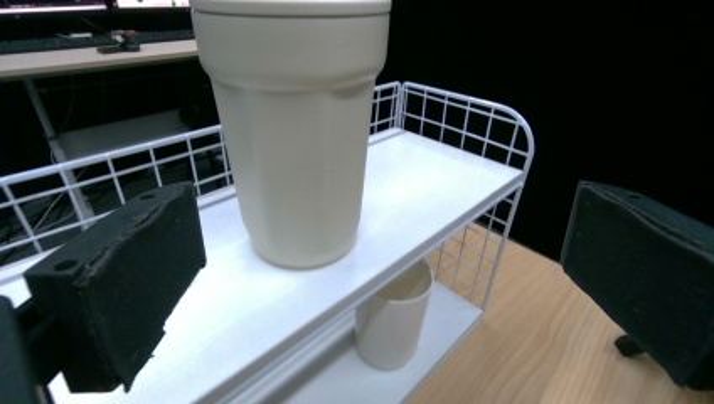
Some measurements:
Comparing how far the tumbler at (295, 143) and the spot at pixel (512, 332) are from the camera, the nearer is the tumbler at (295, 143).
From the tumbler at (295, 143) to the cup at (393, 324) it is 209 millimeters.
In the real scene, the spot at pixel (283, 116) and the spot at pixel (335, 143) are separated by 28 millimeters, point to point.
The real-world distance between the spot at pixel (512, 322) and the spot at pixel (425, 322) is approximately 113 millimeters.
